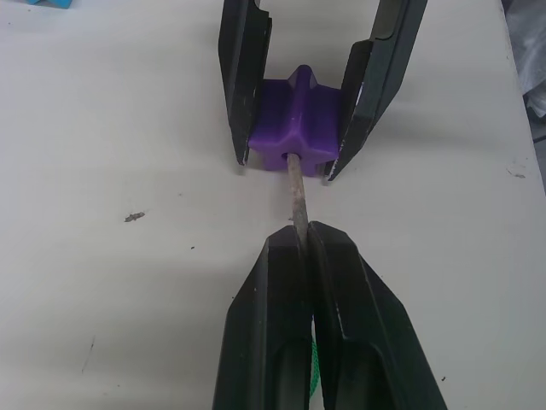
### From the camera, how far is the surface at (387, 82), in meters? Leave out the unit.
0.103

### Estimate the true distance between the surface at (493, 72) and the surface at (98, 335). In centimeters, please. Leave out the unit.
19.5

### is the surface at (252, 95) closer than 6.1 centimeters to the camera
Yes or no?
No.

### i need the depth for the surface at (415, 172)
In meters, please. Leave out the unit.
0.130

